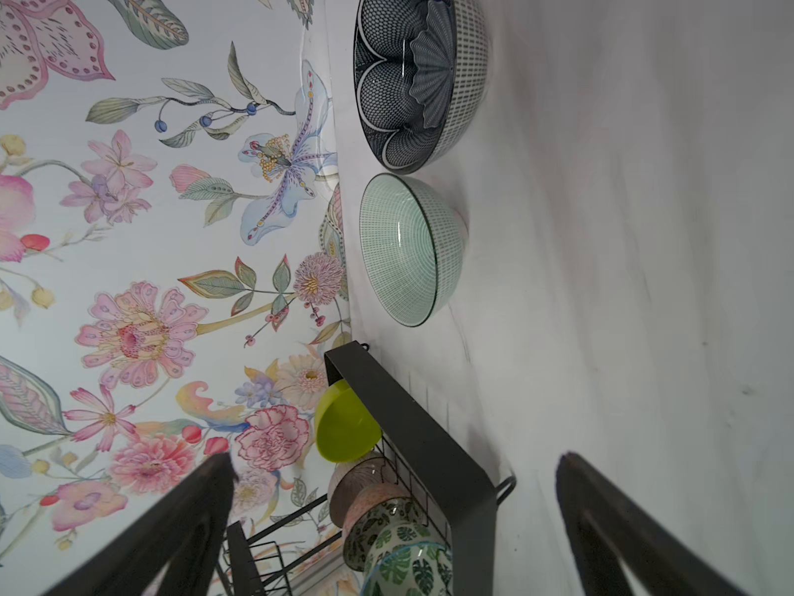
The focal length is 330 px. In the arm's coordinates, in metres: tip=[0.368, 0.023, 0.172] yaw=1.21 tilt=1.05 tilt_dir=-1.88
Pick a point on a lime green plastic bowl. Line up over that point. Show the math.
Lime green plastic bowl: pixel (348, 429)
Where the gripper would land: (665, 308)
Offset right in the image ≈ -0.258 m
Offset up in the image ≈ -0.318 m
Image right, in the arm's axes = (cos(yaw), sin(yaw)) = (cos(1.21), sin(1.21)) = (0.353, 0.936)
Image up, in the arm's axes = (-sin(yaw), cos(yaw)) = (-0.936, 0.353)
Move = offset right * image right + offset up * image up = -0.258 * (0.353, 0.936) + (-0.318) * (-0.936, 0.353) = (0.207, -0.354) m
Goal = tip + move = (0.368, 0.023) + (0.207, -0.354) = (0.575, -0.331) m
Distance to move = sqrt(0.207^2 + (-0.354)^2) = 0.410 m
Lined up to begin with (within 0.02 m)? 0.410 >= 0.02, so no
